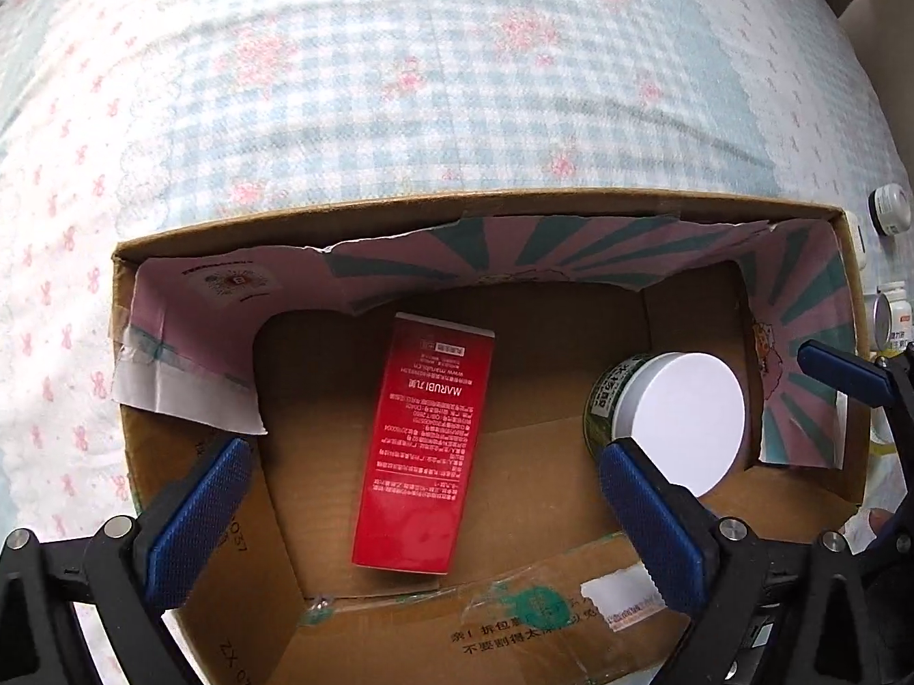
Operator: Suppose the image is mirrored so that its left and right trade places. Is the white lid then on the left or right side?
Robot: left
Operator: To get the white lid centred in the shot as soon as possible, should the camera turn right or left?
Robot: right
